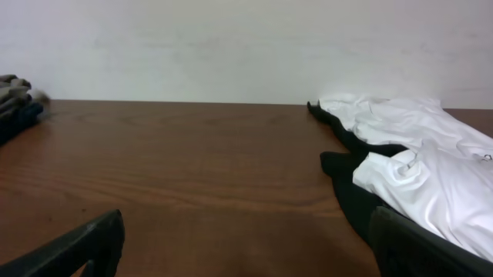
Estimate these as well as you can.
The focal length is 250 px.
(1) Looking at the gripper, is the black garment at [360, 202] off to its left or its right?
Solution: Right
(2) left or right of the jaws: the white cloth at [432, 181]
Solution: Right
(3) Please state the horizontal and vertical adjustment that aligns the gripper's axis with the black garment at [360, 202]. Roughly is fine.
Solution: Right 150 mm, then down 141 mm
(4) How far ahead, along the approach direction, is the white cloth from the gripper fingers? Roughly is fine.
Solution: 188 mm
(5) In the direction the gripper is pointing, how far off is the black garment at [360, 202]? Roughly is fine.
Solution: 189 mm
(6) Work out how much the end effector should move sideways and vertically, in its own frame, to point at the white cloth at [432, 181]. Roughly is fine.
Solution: Right 234 mm, then down 107 mm
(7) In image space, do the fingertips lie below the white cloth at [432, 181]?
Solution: Yes
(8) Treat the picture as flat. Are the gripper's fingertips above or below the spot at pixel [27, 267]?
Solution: Above
